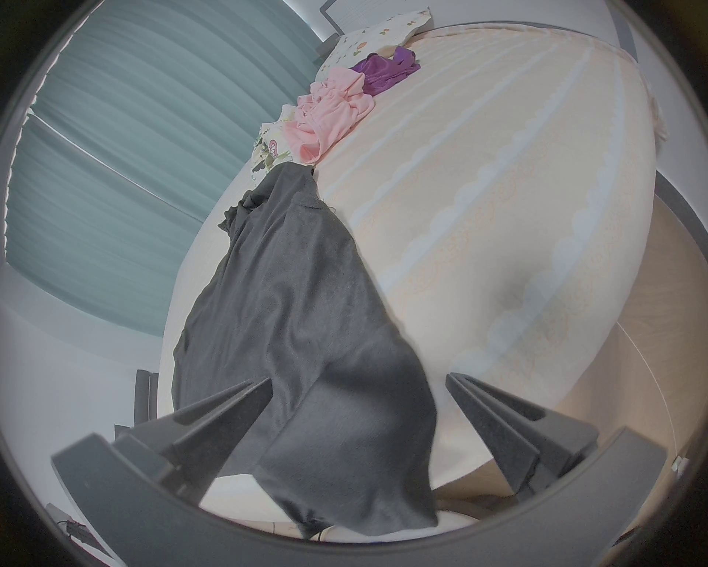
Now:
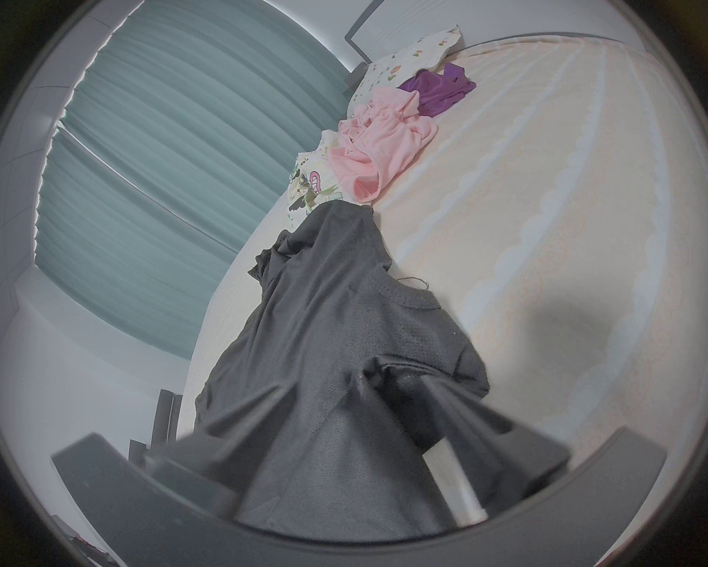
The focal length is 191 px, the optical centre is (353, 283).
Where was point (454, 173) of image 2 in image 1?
[370, 140]
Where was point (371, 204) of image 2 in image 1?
[313, 164]
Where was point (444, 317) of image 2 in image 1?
[336, 221]
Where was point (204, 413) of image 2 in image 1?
[182, 357]
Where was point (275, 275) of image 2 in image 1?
[240, 225]
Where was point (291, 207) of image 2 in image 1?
[254, 169]
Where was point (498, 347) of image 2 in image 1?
[365, 233]
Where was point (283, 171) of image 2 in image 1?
[249, 139]
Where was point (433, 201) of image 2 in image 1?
[351, 160]
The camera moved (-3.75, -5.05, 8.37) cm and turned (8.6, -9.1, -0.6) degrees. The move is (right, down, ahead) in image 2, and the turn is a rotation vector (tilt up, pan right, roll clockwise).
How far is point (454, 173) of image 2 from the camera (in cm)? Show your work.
In image 1: (370, 140)
Lens distortion: too large to triangulate
Estimated depth ~ 16.1 cm
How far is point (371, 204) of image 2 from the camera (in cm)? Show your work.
In image 1: (313, 164)
Lens distortion: too large to triangulate
Estimated depth ~ 23.4 cm
